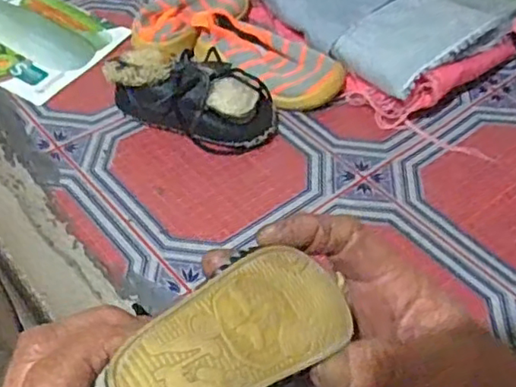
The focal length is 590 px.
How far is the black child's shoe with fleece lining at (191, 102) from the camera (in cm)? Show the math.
Endpoints: (107, 62), (276, 132)
Actual size ~ 13.9 cm
Size in the image = sqrt((276 - 107)**2 + (132 - 62)**2) = 183 px
Depth = focal length * actual size / size in the image = 590 * 13.9 / 183 = 44.8 cm
